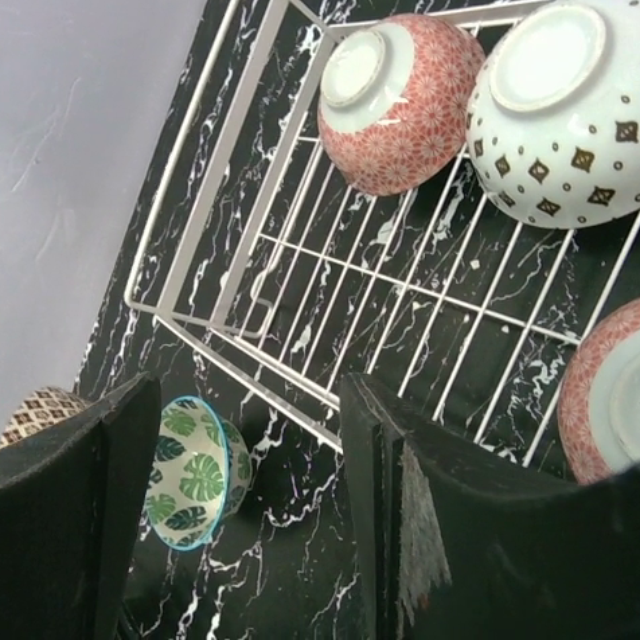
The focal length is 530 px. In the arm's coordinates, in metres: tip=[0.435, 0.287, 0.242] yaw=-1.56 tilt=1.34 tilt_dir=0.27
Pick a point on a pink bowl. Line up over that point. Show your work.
Pink bowl: pixel (400, 78)
Spot straight below the gripper: (544, 442)
Gap right in the image: about -0.007 m
Gap up in the image: about 0.196 m
Image right, in the arm's axes = (cos(yaw), sin(yaw)) = (cos(-1.56), sin(-1.56)) = (0.011, -1.000)
Image up, in the arm's axes = (-sin(yaw), cos(yaw)) = (1.000, 0.011)
Move = gap right * image right + gap up * image up = -0.007 * (0.011, -1.000) + 0.196 * (1.000, 0.011) = (0.196, 0.009) m
New position = tip + move = (0.435, 0.287) + (0.196, 0.009) = (0.631, 0.296) m
Length of the move = sqrt(0.196^2 + 0.009^2) = 0.196 m
Lined up to begin with (within 0.02 m)? 0.196 >= 0.02, so no
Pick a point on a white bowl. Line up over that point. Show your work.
White bowl: pixel (588, 125)
Spot straight below the gripper: (544, 442)
Gap right in the image: about 0.074 m
Gap up in the image: about 0.117 m
Image right, in the arm's axes = (cos(yaw), sin(yaw)) = (cos(-1.56), sin(-1.56)) = (0.011, -1.000)
Image up, in the arm's axes = (-sin(yaw), cos(yaw)) = (1.000, 0.011)
Move = gap right * image right + gap up * image up = 0.074 * (0.011, -1.000) + 0.117 * (1.000, 0.011) = (0.118, -0.073) m
New position = tip + move = (0.435, 0.287) + (0.118, -0.073) = (0.553, 0.214) m
Length of the move = sqrt(0.118^2 + (-0.073)^2) = 0.139 m
Lined up to begin with (within 0.02 m)? 0.139 >= 0.02, so no
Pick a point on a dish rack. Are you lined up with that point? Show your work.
Dish rack: pixel (231, 338)
Spot straight below the gripper: (544, 442)
Gap right in the image: about -0.210 m
Gap up in the image: about 0.100 m
Image right, in the arm's axes = (cos(yaw), sin(yaw)) = (cos(-1.56), sin(-1.56)) = (0.011, -1.000)
Image up, in the arm's axes = (-sin(yaw), cos(yaw)) = (1.000, 0.011)
Move = gap right * image right + gap up * image up = -0.210 * (0.011, -1.000) + 0.100 * (1.000, 0.011) = (0.098, 0.211) m
New position = tip + move = (0.435, 0.287) + (0.098, 0.211) = (0.533, 0.498) m
Length of the move = sqrt(0.098^2 + 0.211^2) = 0.233 m
Lined up (within 0.02 m)? 0.233 >= 0.02, so no
